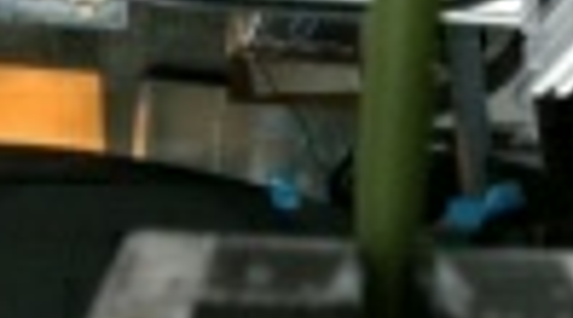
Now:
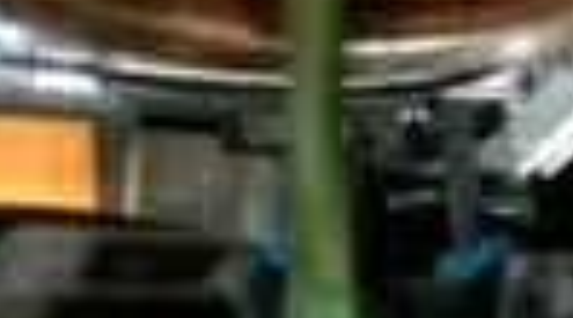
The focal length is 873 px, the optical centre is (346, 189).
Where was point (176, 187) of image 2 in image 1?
[184, 139]
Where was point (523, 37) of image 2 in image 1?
out of view
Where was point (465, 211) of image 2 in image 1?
[476, 158]
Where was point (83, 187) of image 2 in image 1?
[92, 137]
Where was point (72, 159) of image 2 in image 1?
[80, 108]
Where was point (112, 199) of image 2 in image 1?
[121, 149]
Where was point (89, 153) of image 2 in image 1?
[97, 103]
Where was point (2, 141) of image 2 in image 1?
[10, 90]
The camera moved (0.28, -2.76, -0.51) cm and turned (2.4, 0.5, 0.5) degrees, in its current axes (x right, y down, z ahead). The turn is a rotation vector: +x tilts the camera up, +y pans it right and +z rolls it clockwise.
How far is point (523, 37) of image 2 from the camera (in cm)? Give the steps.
Match in image 1: out of view, so can't triangulate
Depth: about 7.5 cm
